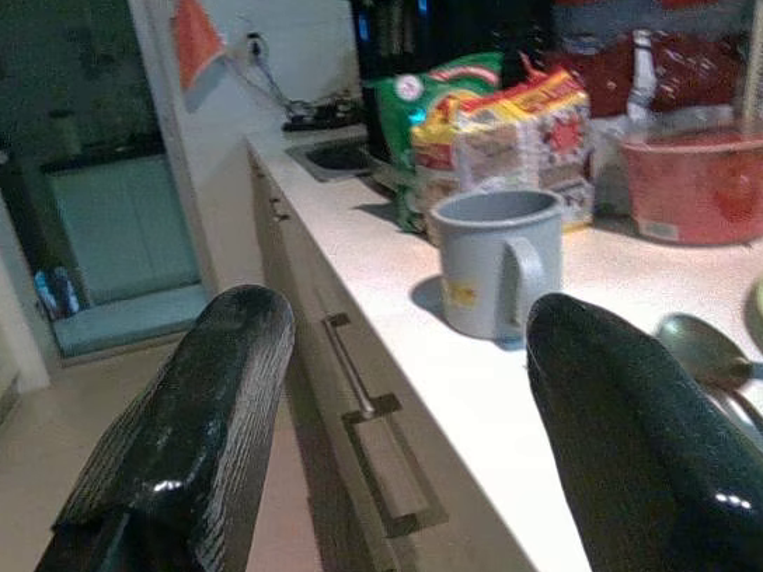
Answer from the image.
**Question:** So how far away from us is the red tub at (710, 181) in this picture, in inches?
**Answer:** 16.8 in.

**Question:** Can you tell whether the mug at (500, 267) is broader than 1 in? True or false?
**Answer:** True.

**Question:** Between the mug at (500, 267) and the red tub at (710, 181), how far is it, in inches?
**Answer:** 8.3 in.

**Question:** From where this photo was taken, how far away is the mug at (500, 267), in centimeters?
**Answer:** 33.9 cm.

